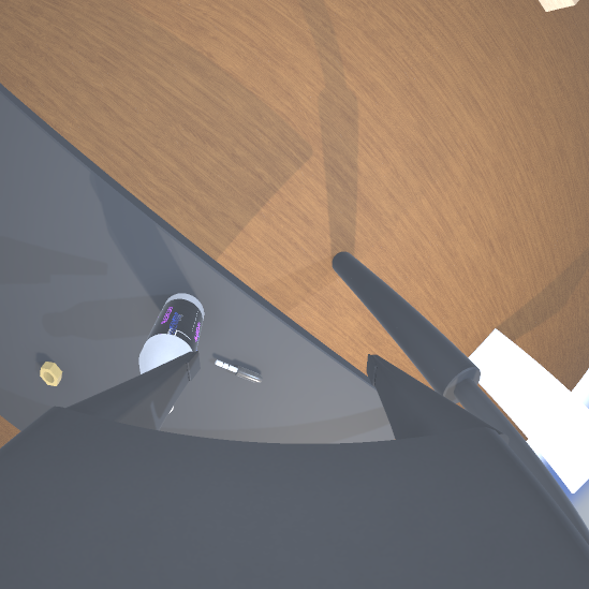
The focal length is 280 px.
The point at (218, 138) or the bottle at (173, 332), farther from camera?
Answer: the point at (218, 138)
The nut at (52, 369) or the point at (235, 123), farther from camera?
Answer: the point at (235, 123)
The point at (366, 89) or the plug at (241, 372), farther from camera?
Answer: the point at (366, 89)
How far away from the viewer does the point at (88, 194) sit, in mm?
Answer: 235 millimetres
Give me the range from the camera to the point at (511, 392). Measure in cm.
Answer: 112.3 centimetres
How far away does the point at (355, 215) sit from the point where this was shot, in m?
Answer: 1.010 metres
